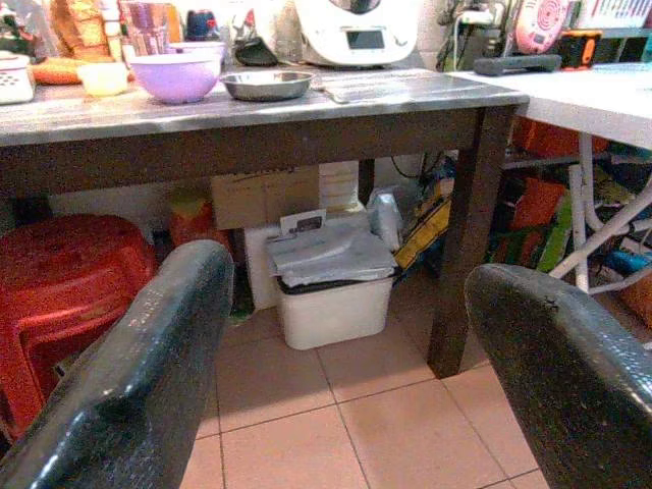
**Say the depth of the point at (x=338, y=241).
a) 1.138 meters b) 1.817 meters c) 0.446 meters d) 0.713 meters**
a

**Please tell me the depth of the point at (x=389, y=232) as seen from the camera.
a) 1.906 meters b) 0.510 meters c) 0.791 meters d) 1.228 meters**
d

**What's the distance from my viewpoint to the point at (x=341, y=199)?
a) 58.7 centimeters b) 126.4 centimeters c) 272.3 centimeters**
b

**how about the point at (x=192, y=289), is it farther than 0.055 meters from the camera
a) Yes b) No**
a

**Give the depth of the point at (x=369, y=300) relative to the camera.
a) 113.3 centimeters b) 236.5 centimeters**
a

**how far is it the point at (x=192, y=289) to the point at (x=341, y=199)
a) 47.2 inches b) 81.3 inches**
a

